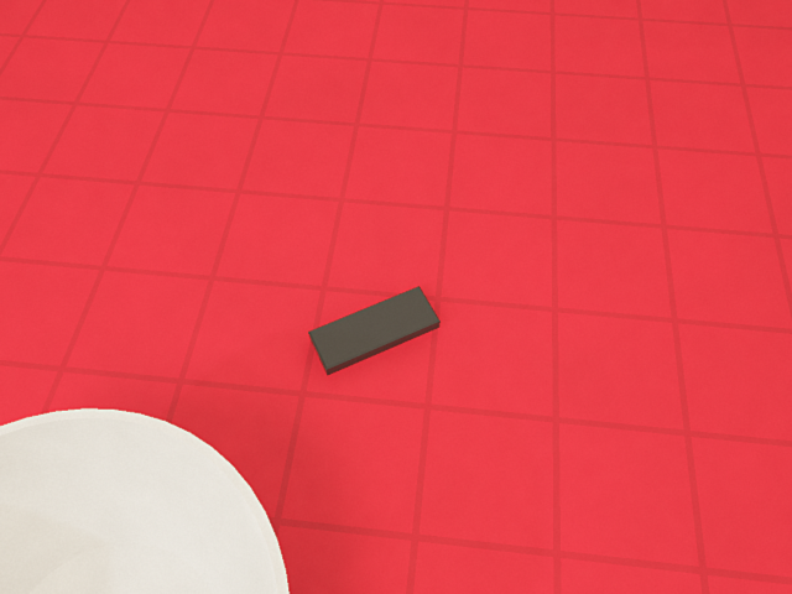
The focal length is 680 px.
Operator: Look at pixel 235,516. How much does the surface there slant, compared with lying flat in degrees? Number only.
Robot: 67
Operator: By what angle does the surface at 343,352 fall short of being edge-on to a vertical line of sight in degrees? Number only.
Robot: 89
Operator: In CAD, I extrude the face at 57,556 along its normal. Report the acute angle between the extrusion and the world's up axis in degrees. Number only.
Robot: 53
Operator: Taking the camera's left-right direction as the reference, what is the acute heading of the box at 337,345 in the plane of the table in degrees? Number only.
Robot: 26
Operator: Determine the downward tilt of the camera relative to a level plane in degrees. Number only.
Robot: 58
